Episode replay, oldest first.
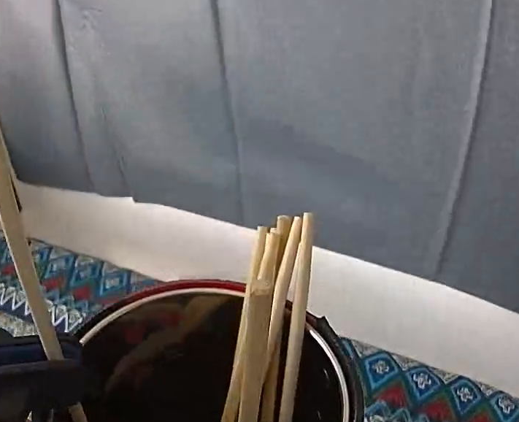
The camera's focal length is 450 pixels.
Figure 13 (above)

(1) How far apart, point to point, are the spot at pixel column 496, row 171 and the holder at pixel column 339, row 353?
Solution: around 24.3 cm
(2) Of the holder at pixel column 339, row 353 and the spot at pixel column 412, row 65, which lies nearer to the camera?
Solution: the holder at pixel column 339, row 353
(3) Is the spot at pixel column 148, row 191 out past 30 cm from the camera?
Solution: yes
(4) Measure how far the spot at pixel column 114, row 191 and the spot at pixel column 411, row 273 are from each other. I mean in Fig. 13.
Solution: around 34.8 cm
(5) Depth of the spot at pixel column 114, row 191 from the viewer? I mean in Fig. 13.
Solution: around 52.5 cm
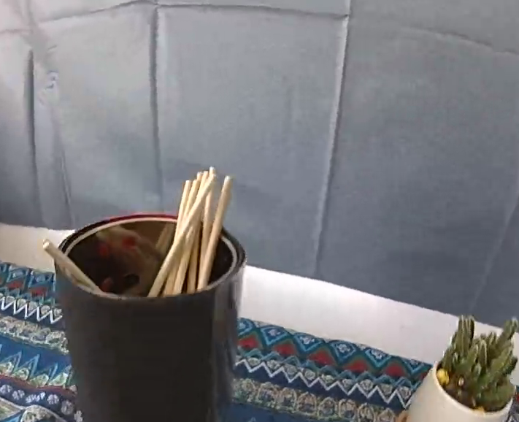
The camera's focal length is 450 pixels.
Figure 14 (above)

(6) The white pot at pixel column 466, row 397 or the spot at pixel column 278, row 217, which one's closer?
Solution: the white pot at pixel column 466, row 397
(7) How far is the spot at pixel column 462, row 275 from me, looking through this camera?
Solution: around 47.0 cm
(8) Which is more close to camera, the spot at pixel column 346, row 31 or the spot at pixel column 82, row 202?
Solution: the spot at pixel column 346, row 31
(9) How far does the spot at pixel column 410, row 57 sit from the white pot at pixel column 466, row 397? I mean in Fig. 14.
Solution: around 31.7 cm
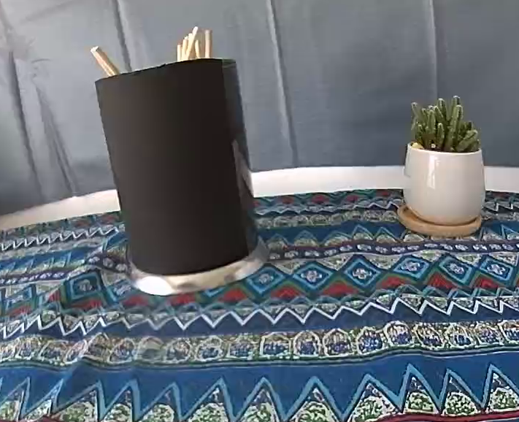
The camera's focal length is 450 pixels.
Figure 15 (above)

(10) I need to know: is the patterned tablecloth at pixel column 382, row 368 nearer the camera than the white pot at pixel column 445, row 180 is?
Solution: yes
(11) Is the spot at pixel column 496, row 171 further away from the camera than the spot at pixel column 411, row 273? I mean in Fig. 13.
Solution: no
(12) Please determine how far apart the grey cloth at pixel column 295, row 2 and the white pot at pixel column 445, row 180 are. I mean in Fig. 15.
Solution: around 32.3 cm
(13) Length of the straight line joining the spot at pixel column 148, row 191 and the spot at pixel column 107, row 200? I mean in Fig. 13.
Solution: around 7.1 cm
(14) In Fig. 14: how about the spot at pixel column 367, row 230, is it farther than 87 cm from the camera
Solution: no
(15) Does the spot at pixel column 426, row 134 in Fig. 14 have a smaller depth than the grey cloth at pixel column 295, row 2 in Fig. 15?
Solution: yes
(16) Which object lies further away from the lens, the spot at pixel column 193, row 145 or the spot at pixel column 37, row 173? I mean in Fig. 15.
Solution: the spot at pixel column 37, row 173
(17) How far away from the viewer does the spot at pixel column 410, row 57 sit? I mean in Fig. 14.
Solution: around 41.6 cm
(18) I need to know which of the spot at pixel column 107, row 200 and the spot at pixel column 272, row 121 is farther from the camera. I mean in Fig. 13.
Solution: the spot at pixel column 107, row 200
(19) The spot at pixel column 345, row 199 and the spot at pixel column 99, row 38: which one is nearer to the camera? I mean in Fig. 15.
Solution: the spot at pixel column 345, row 199
